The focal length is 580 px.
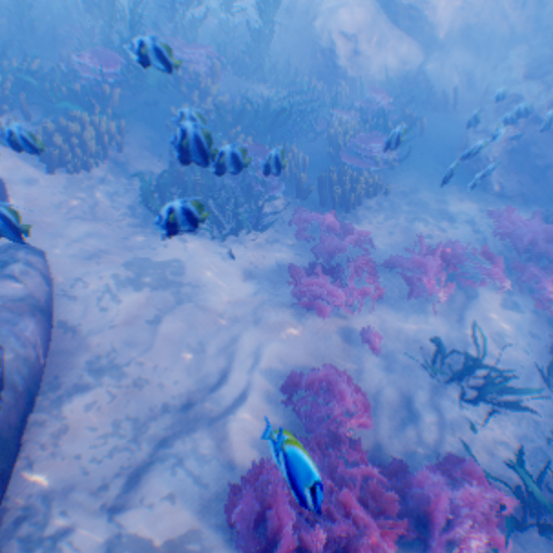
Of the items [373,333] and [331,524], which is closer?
[331,524]

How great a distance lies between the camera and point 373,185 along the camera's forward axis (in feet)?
41.8

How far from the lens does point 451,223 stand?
12287 mm

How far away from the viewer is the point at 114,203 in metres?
11.6

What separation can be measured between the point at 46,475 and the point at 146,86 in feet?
30.1

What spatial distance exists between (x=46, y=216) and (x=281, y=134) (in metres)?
5.99

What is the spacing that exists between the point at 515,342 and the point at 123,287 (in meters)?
6.83

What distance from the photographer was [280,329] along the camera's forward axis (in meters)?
9.62

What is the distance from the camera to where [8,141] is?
7287 mm

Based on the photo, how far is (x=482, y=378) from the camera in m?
9.53

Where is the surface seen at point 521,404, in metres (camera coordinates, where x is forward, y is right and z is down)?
(8.96, 3.82, 1.95)

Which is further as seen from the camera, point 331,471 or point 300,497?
point 331,471

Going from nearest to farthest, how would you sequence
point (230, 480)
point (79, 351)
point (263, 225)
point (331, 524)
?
point (331, 524) → point (230, 480) → point (79, 351) → point (263, 225)

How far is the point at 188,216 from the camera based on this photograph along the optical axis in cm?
605

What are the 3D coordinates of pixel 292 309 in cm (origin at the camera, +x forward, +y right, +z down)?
(1001, 32, 52)

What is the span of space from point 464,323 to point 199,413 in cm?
509

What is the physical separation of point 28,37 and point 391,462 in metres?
12.9

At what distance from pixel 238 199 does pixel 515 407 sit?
22.2 ft

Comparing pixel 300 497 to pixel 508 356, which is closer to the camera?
pixel 300 497

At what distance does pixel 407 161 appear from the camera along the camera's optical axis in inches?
551

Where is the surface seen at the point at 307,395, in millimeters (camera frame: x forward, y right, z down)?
(8224, 462, 1614)

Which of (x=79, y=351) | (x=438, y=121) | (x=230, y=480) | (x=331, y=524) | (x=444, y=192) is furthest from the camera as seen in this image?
(x=438, y=121)

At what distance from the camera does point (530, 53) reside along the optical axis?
15.1 metres
